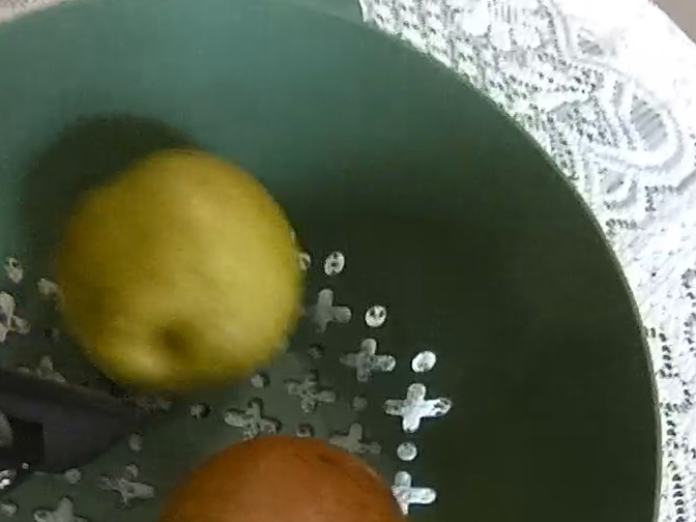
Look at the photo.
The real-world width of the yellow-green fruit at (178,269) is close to 5.7 centimeters.
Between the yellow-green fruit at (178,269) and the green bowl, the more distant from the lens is the green bowl.
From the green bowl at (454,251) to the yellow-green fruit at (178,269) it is 7.8 centimeters.
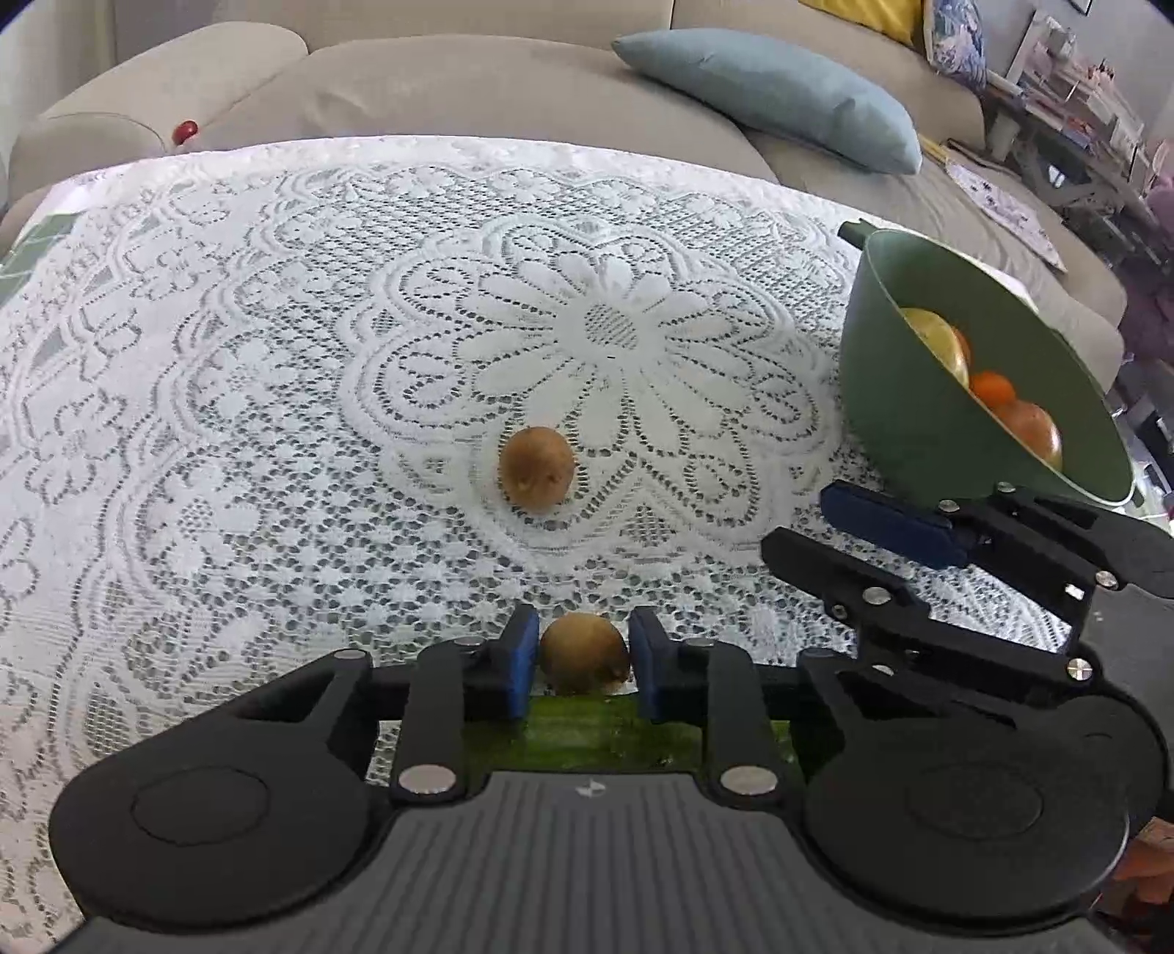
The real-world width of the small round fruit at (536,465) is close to 2.6 centimeters.
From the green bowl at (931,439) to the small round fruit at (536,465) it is 15.8 centimeters.
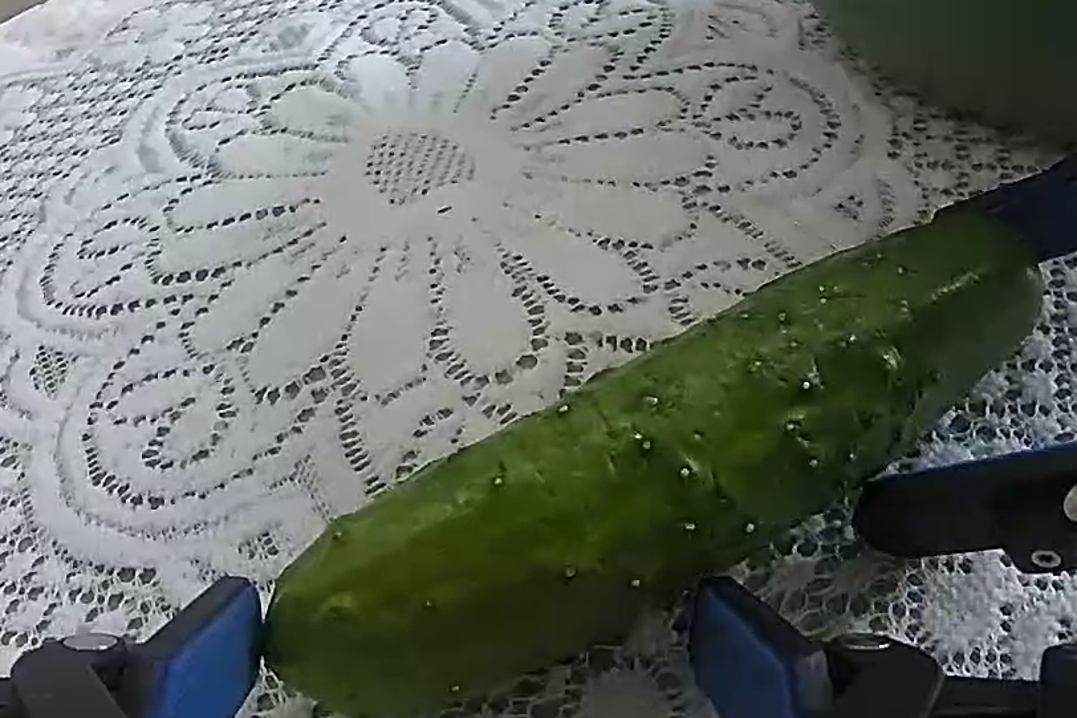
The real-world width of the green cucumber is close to 3.4 centimeters.
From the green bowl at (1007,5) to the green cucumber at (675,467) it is 13.6 centimeters.
